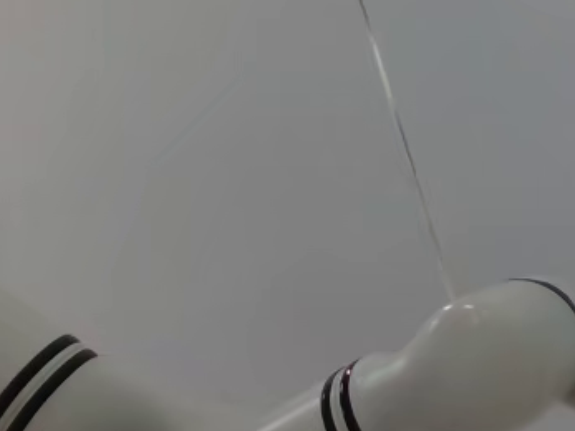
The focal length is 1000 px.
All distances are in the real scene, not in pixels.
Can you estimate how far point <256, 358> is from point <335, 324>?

0.078 m.

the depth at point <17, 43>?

0.995 m.

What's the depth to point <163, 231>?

0.940 m.

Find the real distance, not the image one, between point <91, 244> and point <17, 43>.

0.211 m.

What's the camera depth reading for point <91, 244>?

0.941 m.

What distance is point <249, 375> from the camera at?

0.899 m.

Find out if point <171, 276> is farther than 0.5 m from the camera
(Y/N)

Y.

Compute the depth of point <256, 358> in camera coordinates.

0.903 m.

